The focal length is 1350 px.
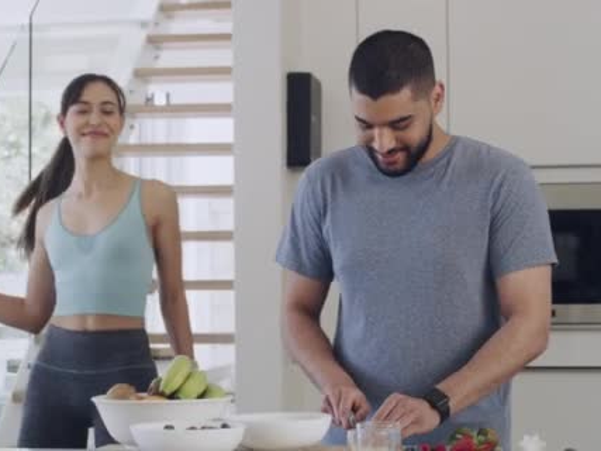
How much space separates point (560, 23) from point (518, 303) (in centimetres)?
193

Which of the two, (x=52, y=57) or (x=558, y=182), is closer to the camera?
(x=558, y=182)

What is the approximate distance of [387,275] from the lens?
257 centimetres

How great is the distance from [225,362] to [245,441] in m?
4.31

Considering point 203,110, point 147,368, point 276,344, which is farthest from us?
point 203,110

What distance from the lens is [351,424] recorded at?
238 cm

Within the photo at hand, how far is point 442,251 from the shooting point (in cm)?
255

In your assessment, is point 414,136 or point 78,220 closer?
point 414,136

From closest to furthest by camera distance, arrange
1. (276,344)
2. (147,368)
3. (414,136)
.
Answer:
(414,136) < (147,368) < (276,344)

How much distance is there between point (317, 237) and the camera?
272 cm

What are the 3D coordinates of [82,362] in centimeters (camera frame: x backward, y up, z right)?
(-325, -33, -53)

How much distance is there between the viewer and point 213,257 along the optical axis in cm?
765

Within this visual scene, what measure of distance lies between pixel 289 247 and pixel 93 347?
0.73 m

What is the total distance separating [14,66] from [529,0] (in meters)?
1.95

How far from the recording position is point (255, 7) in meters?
4.17

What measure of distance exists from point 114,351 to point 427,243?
39.9 inches

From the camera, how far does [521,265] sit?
252 cm

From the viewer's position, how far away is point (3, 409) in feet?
16.3

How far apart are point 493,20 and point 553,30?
19cm

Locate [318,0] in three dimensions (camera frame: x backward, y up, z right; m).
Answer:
(-4.34, 0.72, 0.06)

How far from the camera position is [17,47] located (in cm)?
508

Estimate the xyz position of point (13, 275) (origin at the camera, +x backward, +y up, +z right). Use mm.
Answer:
(-5068, -188, -1077)
